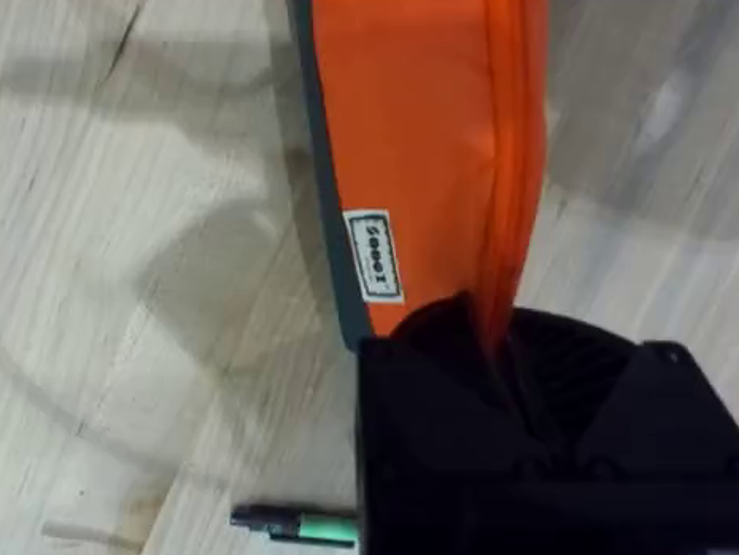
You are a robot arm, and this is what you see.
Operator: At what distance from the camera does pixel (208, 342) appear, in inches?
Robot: 10.3 inches.
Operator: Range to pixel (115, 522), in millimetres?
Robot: 262 millimetres.
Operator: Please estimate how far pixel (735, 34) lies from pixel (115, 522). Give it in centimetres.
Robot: 39.0 centimetres.
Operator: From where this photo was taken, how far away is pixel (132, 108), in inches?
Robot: 9.6 inches.
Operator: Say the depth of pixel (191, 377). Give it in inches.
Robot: 10.3 inches.
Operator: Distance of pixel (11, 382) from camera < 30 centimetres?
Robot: Yes.
